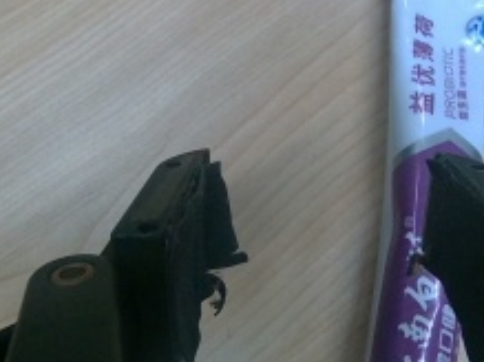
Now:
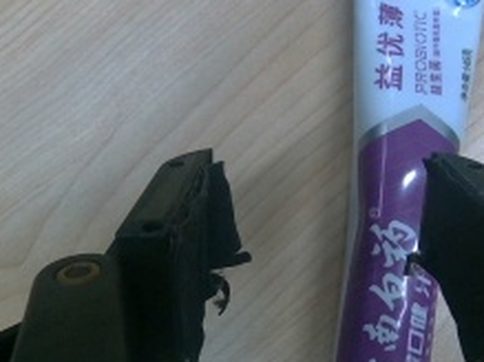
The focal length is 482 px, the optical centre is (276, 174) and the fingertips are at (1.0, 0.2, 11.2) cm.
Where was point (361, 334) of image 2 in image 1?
[396, 332]
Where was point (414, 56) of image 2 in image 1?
[443, 85]
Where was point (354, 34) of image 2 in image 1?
[390, 65]
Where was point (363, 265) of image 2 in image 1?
[397, 271]
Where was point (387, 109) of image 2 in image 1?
[420, 131]
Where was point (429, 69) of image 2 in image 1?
[457, 97]
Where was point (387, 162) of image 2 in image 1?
[420, 178]
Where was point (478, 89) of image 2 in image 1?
out of view
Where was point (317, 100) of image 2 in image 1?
[353, 122]
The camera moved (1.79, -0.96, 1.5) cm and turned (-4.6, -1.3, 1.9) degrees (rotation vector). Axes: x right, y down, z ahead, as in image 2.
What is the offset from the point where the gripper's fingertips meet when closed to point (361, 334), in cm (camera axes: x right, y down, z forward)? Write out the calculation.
Match in image 1: (396, 332)
Lens distortion: small
Corrected for the turn = (396, 332) rotated by (4.6, 1.3, -1.9) degrees = (409, 287)
Parallax in x = 409 − 361 = 48 px
Pixels from centre = 409 − 276 = 133 px
Depth = (focal length × move right − pixels from centre × move ahead) ÷ parallax = (482 × 1.79 − 133 × 1.5) ÷ 48 = (862.78 − 199.5) ÷ 48 = 663.28 ÷ 48 = 13.8 cm
Right of the camera = (x − centre x) × depth ÷ focal length = (361 − 276) × 13.8 ÷ 482 = 2.4 cm
Down from the camera = (y − centre y) × depth ÷ focal length = (334 − 174) × 13.8 ÷ 482 = 4.6 cm
Offset = (right, down, depth) − fingertips = (2.4, 4.6, 13.8) − (1.0, 0.2, 11.2) = (1.4, 4.4, 2.6) cm
Would the fingertips close on that exact spot? no
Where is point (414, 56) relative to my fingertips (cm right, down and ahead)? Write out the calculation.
Match in image 1: (443, 85)
Lens distortion: small
Corrected for the turn = (443, 85) rotated by (4.6, 1.3, -1.9) degrees = (455, 38)
Parallax in x = 455 − 414 = 41 px
Pixels from centre = 455 − 276 = 179 px
Depth = (focal length × move right − pixels from centre × move ahead) ÷ parallax = (482 × 1.79 − 179 × 1.5) ÷ 41 = (862.78 − 268.5) ÷ 41 = 594.28 ÷ 41 = 14.5 cm
Right of the camera = (x − centre x) × depth ÷ focal length = (414 − 276) × 14.5 ÷ 482 = 4.2 cm
Down from the camera = (y − centre y) × depth ÷ focal length = (56 − 174) × 14.5 ÷ 482 = -3.5 cm
Offset = (right, down, depth) − fingertips = (4.2, -3.5, 14.5) − (1.0, 0.2, 11.2) = (3.2, -3.7, 3.3) cm
Would the fingertips close on that exact spot? no
